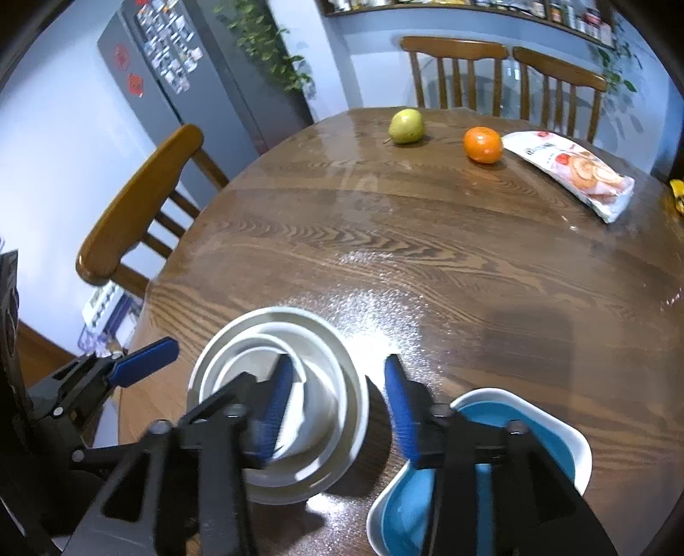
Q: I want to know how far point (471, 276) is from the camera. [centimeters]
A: 22.9 centimetres
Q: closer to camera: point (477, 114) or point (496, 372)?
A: point (496, 372)
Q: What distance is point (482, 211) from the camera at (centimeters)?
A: 26.6 centimetres
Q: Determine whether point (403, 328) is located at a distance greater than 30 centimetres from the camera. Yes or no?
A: no
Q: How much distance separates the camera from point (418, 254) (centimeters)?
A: 25.7 centimetres
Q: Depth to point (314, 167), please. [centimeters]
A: 39.5 centimetres
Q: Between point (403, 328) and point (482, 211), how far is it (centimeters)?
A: 17.4 centimetres
